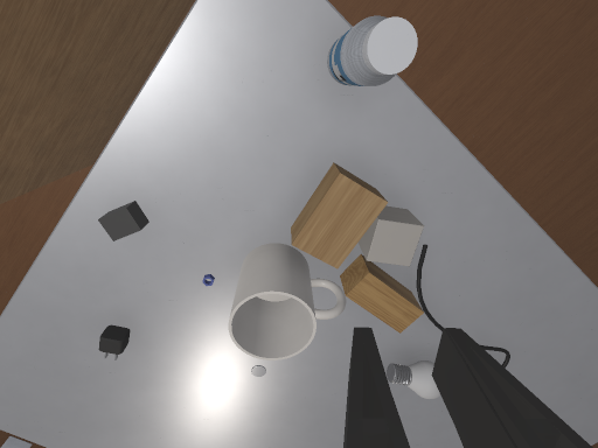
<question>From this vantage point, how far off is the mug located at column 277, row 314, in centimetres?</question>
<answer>Approx. 39.7 centimeters.</answer>
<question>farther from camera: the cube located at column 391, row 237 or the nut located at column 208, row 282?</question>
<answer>The nut.</answer>
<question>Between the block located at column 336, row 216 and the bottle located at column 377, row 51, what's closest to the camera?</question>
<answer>The bottle.</answer>
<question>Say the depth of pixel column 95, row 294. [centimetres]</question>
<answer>Approx. 41.0 centimeters.</answer>
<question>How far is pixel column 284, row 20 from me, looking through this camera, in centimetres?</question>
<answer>Approx. 29.8 centimeters.</answer>
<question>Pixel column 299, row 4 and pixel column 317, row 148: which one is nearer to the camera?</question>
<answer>Pixel column 299, row 4.</answer>
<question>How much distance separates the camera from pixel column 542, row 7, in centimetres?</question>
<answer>Approx. 106.1 centimeters.</answer>
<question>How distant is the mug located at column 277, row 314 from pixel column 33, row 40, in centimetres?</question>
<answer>Approx. 61.6 centimeters.</answer>
